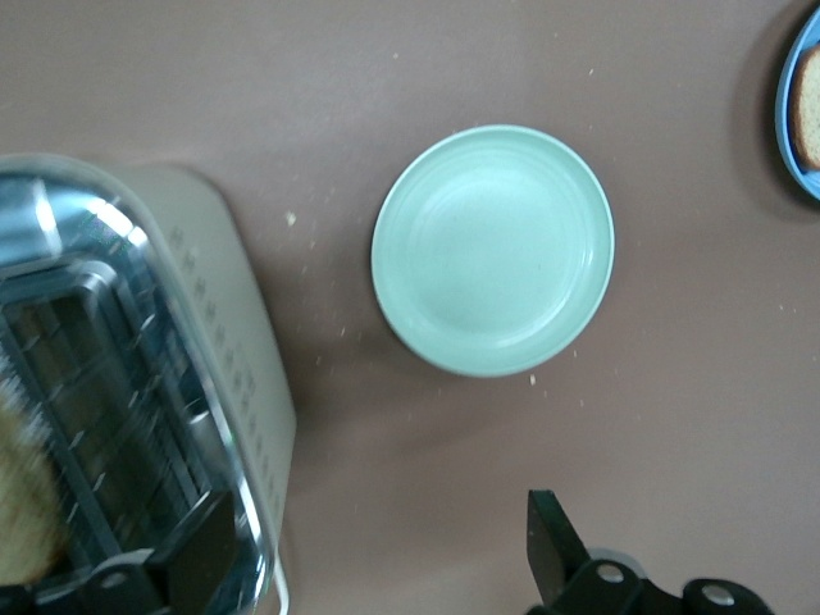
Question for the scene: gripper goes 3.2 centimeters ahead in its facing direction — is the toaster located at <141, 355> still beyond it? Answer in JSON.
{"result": true}

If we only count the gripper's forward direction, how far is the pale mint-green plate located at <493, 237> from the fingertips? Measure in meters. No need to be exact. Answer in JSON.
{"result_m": 0.25}

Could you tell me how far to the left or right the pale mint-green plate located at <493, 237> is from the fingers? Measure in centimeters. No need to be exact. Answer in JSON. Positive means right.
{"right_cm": 8}

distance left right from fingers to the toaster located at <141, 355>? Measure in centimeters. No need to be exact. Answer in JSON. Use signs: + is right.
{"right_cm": -11}

